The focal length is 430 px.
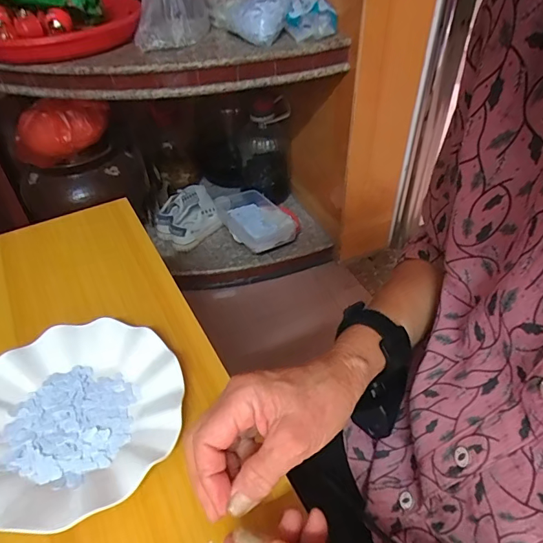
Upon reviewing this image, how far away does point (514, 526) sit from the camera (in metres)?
0.262

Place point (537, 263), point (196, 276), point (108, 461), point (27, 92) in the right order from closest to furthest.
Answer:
point (537, 263)
point (108, 461)
point (27, 92)
point (196, 276)

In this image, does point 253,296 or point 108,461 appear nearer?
point 108,461

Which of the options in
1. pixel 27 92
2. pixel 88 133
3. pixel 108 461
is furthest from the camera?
pixel 88 133

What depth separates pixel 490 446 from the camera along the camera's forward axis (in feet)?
0.913

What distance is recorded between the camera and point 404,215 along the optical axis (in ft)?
3.939

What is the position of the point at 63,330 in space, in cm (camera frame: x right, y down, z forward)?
(-20.6, 5.8, 42.9)

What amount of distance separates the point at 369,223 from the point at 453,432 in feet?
3.081

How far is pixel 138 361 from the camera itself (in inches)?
16.25

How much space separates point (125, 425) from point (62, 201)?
91.2 cm

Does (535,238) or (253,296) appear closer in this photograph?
(535,238)

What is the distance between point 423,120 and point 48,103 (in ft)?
2.781

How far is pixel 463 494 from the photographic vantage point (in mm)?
301

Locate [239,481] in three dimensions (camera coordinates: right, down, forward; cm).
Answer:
(-2.0, 13.3, 27.6)

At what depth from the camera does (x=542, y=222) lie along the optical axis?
0.233 m

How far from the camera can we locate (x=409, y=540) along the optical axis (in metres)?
0.338

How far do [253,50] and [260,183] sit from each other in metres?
0.499

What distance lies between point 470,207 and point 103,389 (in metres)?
0.344

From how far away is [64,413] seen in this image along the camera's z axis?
38.2cm

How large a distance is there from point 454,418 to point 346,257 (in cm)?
96.5

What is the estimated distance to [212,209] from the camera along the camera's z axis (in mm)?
1284

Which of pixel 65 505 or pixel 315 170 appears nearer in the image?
pixel 65 505

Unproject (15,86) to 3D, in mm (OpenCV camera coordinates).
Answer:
(-524, -378, 888)
